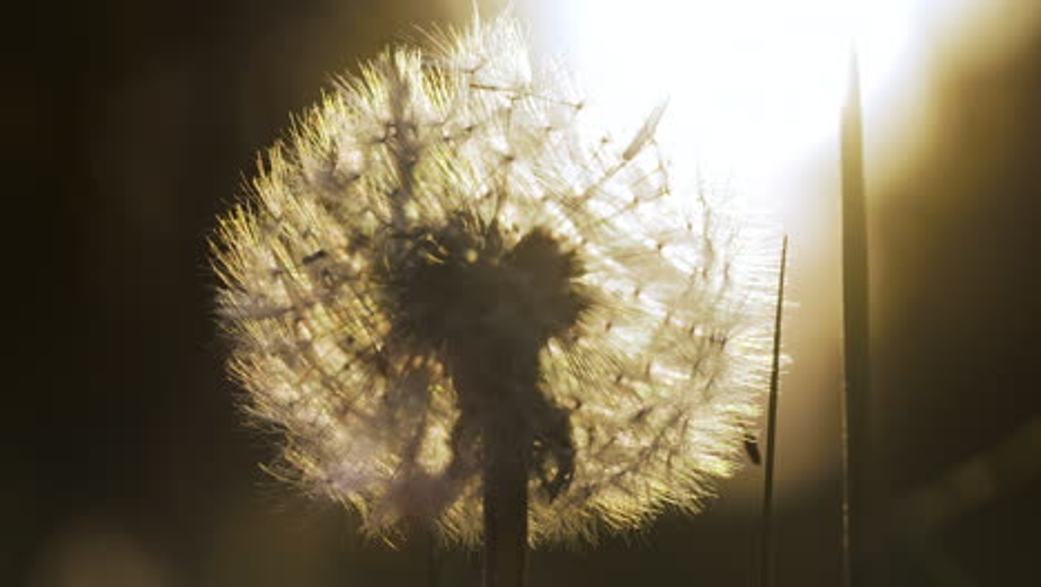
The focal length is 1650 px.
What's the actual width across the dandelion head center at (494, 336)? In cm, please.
Somewhere near 1.5cm.
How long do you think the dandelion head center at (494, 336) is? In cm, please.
Somewhere around 2.3cm.
